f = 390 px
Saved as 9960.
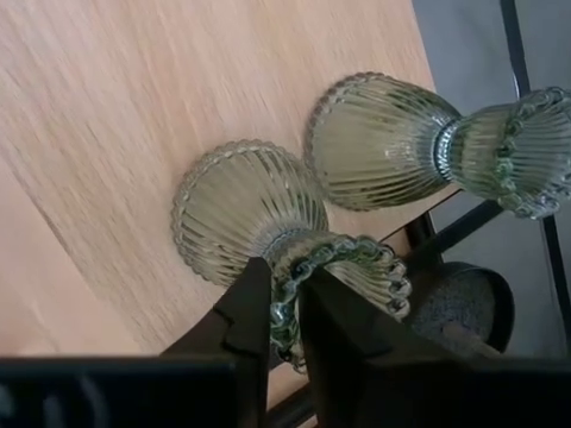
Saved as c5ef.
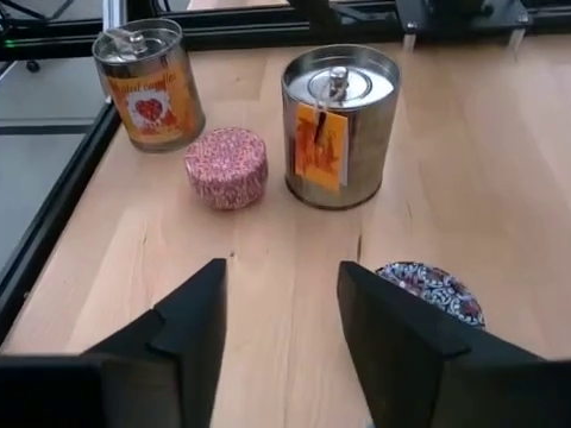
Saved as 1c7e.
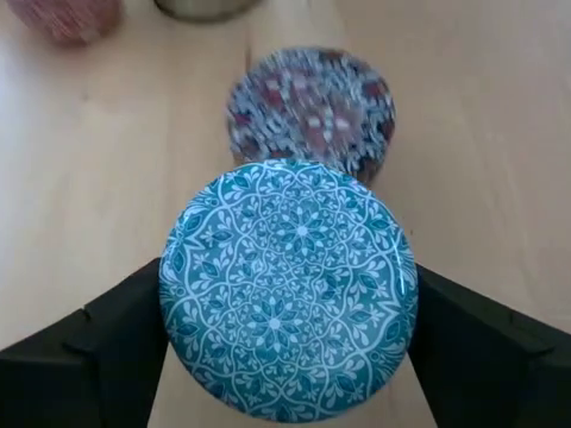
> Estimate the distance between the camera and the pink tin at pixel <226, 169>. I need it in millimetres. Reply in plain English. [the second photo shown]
Close to 273 millimeters.
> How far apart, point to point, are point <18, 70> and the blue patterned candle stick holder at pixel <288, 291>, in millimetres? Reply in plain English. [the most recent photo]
Around 218 millimeters.
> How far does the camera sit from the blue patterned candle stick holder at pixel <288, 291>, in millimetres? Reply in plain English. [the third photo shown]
Maybe 86 millimeters.
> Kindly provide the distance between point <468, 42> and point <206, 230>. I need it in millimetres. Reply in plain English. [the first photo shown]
It comes to 1621 millimeters.
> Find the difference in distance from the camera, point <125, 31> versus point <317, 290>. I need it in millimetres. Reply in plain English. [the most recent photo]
Point <125, 31> is 128 millimeters farther back.
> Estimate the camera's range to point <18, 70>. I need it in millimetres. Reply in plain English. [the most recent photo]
Its depth is about 206 millimeters.
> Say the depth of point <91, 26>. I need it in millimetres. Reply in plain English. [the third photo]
Close to 202 millimeters.
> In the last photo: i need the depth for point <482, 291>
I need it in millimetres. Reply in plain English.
Approximately 153 millimeters.
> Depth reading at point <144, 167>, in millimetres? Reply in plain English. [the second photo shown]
I'd say 337 millimeters.
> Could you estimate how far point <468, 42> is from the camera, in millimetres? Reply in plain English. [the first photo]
About 1482 millimeters from the camera.
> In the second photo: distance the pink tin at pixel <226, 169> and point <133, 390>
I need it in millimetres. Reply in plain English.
Approximately 238 millimeters.
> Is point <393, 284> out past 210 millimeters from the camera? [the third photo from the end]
No.
